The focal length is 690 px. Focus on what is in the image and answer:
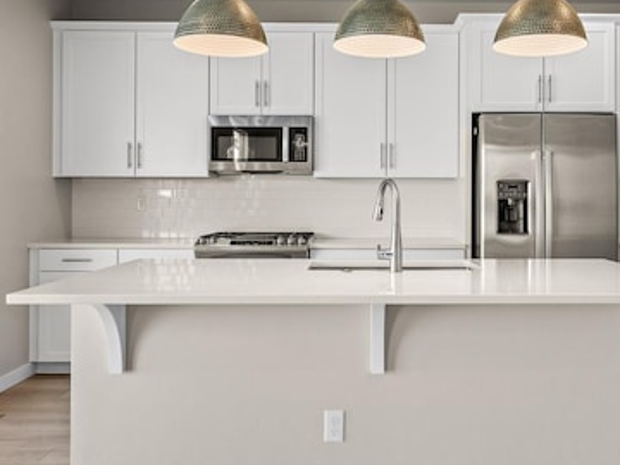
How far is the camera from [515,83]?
4407 mm

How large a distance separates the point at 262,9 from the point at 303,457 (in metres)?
3.51

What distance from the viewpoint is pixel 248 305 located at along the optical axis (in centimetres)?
250

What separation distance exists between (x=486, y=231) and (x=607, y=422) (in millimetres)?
1953

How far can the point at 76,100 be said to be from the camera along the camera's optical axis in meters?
4.84

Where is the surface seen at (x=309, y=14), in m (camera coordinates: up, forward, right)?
(1.59, 4.99, 0.00)

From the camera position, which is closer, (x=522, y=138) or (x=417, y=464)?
(x=417, y=464)

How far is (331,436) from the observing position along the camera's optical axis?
2514 millimetres

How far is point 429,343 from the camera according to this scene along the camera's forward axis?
2482 millimetres

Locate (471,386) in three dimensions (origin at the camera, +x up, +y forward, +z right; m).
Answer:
(-0.55, 2.48, 0.58)

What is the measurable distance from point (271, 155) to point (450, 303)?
2.67m

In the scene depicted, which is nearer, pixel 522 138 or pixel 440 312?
pixel 440 312

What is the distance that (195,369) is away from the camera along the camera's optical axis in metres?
2.54

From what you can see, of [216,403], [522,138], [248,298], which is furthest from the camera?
[522,138]

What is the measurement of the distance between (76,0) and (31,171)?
4.57 feet

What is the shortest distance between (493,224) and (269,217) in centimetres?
165

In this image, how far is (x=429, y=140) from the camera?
464 centimetres

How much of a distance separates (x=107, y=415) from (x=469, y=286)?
1353 millimetres

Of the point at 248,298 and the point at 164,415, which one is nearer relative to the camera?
the point at 248,298

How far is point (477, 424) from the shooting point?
2481mm

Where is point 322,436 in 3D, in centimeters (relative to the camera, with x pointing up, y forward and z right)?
(-73, 252, 5)

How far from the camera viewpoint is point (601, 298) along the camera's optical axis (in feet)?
6.71

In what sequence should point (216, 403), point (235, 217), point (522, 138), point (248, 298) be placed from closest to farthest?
point (248, 298) < point (216, 403) < point (522, 138) < point (235, 217)
